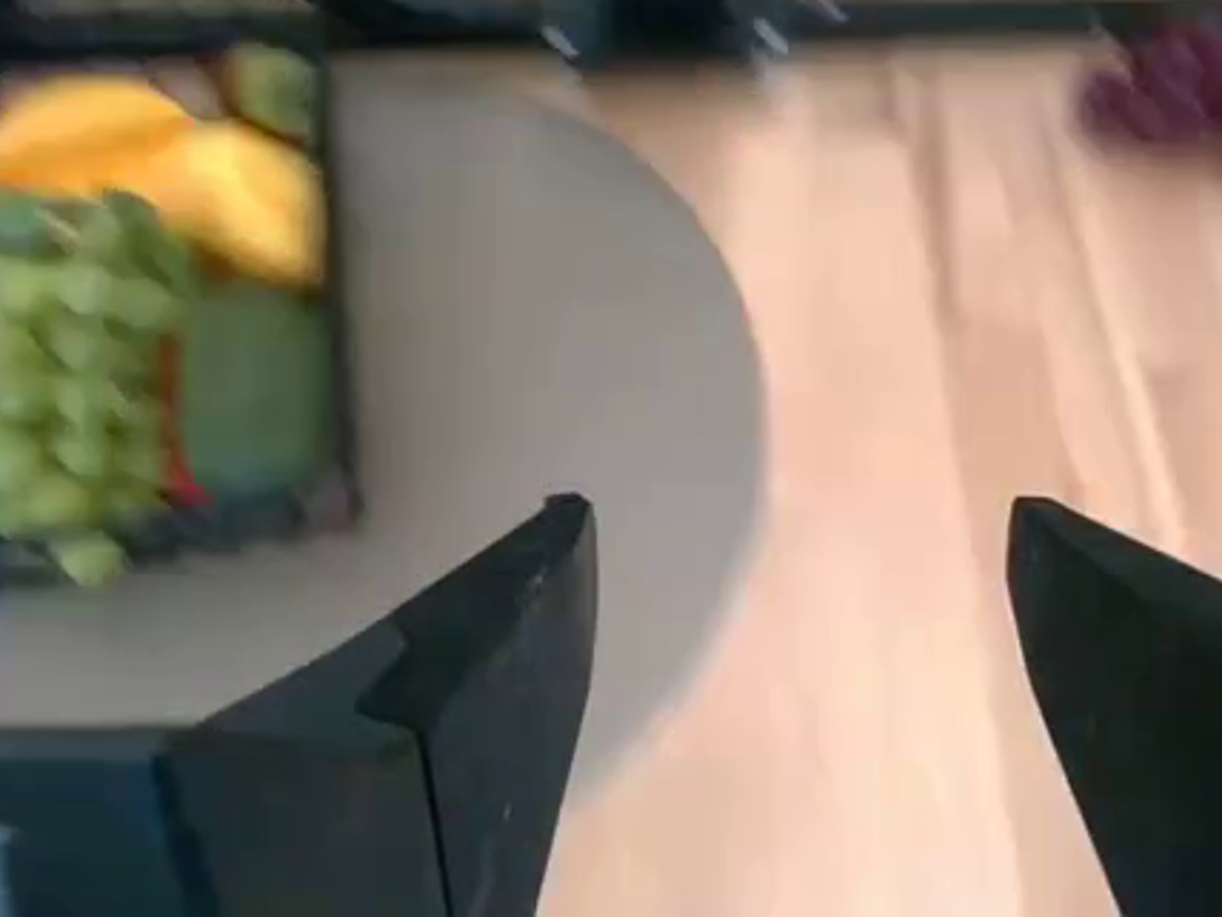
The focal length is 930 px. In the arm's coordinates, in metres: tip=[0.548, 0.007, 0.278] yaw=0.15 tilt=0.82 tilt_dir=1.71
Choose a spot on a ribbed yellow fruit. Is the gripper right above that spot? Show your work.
Ribbed yellow fruit: pixel (72, 141)
Spot straight below the gripper: (711, 765)
Error right in the picture ≈ -0.269 m
Error up in the picture ≈ 0.235 m
Picture right, in the arm's axes = (cos(yaw), sin(yaw)) = (cos(0.15), sin(0.15)) = (0.989, 0.149)
Picture up, in the arm's axes = (-sin(yaw), cos(yaw)) = (-0.149, 0.989)
Move = error right × picture right + error up × picture up = -0.269 × (0.989, 0.149) + 0.235 × (-0.149, 0.989) = (-0.301, 0.192) m
Goal = tip + move = (0.548, 0.007) + (-0.301, 0.192) = (0.247, 0.199) m
Length of the move = √((-0.301)² + 0.192²) = 0.357 m
Lined up (within 0.02 m)? 0.357 ≥ 0.02, so no
